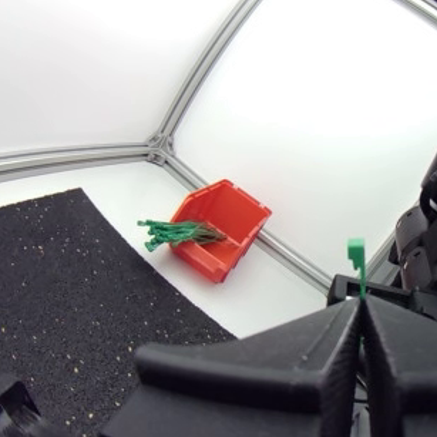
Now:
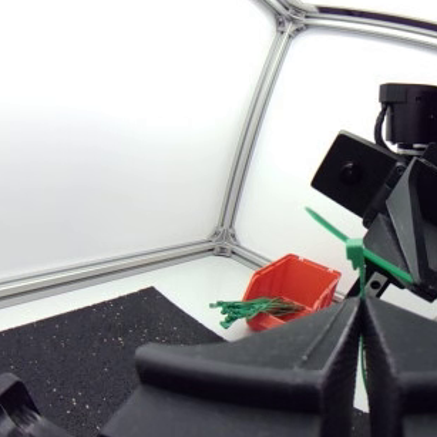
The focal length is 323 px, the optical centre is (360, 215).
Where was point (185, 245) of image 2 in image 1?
[121, 146]
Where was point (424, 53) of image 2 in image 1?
[423, 22]
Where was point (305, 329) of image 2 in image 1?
on the gripper
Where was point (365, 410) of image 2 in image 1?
hidden
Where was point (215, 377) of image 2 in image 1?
on the gripper
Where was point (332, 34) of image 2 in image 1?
out of view
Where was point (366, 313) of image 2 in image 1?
on the gripper
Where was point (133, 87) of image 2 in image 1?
out of view
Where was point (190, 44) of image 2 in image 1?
out of view
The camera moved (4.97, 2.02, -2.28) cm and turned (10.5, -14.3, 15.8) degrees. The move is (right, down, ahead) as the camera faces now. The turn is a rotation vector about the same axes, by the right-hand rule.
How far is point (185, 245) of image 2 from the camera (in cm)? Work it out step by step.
Match in image 1: (121, 146)
Lens distortion: too large to triangulate
Depth by eye ≈ 81.4 cm
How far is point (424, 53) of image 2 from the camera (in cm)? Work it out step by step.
Match in image 1: (423, 22)
Lens distortion: too large to triangulate
Depth by eye ≈ 77.4 cm
